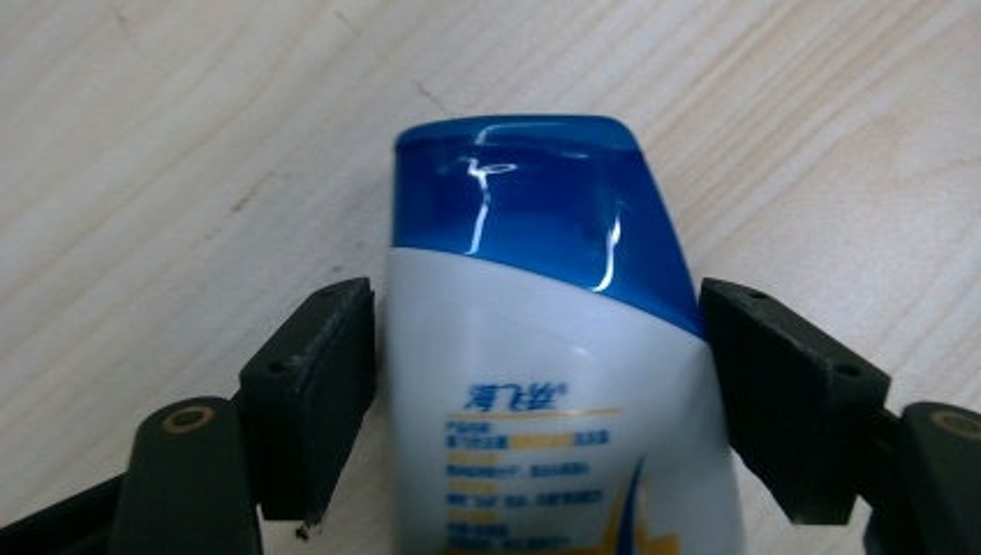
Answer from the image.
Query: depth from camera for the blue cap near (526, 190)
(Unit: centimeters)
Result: approx. 8 centimeters
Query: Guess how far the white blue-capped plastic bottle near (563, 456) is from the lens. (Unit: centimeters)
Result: approx. 7 centimeters
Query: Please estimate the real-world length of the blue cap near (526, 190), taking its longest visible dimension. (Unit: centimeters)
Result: approx. 5 centimeters
